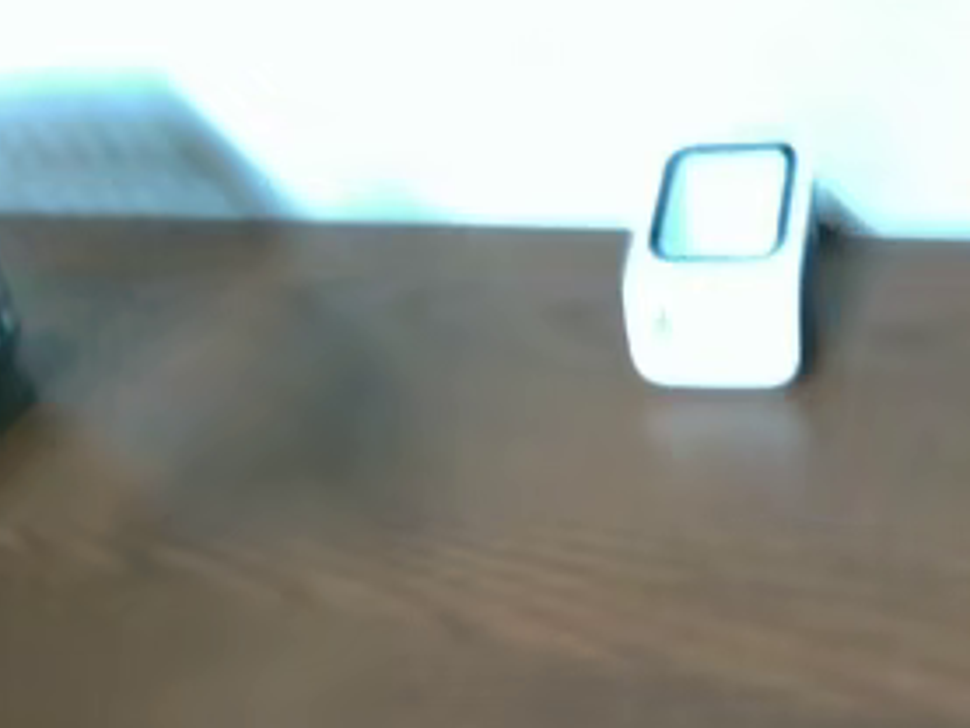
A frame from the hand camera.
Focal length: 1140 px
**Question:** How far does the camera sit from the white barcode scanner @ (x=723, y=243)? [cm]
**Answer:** 57.9 cm

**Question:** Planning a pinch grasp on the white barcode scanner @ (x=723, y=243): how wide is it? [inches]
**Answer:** 3.5 in

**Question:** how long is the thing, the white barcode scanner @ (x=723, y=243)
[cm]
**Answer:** 13.2 cm

